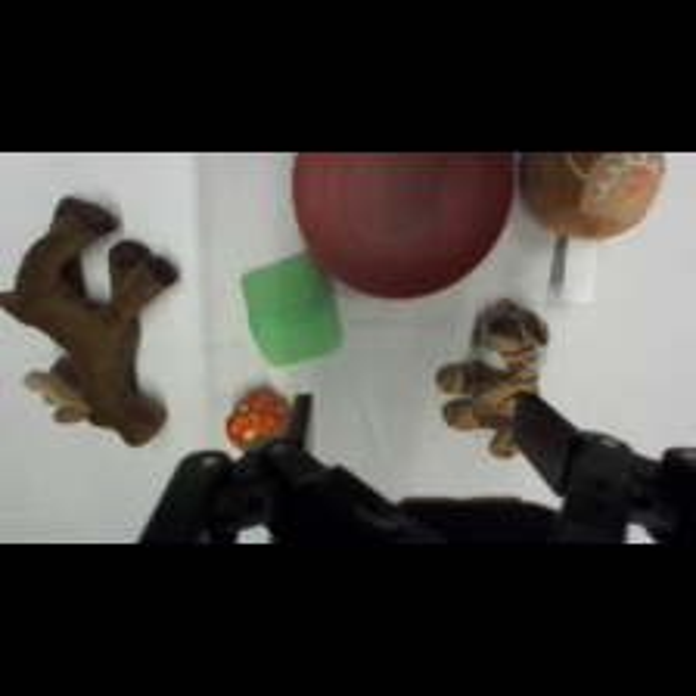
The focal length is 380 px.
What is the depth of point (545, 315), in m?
0.382
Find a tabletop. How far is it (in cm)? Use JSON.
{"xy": [389, 349], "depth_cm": 39.0}
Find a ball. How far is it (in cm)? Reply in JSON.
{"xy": [259, 414], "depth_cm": 36.1}
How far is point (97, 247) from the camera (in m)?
0.357
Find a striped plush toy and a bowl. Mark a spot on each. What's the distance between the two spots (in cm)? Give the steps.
Striped plush toy: at (495, 374), depth ~ 35.7 cm
Bowl: at (405, 219), depth ~ 35.0 cm
Offset in the image plane ~ 16.9 cm
Depth offset = 35.7 - 35.0 = 0.7 cm
Total distance = sqrt(offset in the image plane**2 + depth offset**2) = sqrt(16.9**2 + 0.7**2) = 16.9 cm
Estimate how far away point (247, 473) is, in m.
0.105
